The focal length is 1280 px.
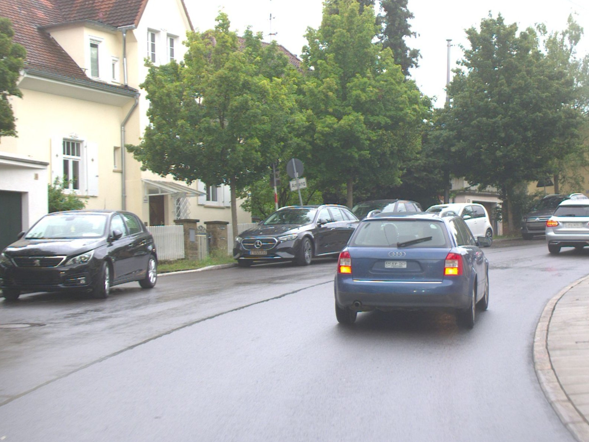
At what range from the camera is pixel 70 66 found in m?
38.1

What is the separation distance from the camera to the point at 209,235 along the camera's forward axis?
4397cm

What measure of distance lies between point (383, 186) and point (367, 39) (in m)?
4.96

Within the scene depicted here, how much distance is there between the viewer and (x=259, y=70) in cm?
3402

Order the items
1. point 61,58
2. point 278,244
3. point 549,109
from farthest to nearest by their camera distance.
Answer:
point 549,109 > point 61,58 > point 278,244

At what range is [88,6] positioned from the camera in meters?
42.0

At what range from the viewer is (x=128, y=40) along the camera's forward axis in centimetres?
4050

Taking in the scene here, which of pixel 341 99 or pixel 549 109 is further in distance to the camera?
pixel 549 109

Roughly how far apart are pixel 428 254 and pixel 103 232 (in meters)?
9.86

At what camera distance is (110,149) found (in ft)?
129

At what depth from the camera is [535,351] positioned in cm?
1386

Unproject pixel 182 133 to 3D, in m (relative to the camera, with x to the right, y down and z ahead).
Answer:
(-2.94, -2.27, 33.54)

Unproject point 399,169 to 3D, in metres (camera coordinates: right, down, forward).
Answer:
(3.43, -1.66, 41.86)

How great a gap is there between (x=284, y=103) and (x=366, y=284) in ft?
64.6

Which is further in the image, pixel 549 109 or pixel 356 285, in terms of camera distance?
pixel 549 109

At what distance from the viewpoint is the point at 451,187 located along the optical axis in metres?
52.9

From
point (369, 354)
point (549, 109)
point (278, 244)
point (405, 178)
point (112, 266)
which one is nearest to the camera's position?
point (369, 354)

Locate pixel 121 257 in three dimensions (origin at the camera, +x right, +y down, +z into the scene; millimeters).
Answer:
(-2872, 606, 21169)

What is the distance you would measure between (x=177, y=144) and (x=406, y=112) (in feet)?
31.8

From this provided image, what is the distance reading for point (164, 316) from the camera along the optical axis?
1761cm

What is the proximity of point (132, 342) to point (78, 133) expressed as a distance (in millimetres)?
24524

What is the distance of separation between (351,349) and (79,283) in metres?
8.15

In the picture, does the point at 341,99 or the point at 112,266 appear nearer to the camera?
the point at 112,266
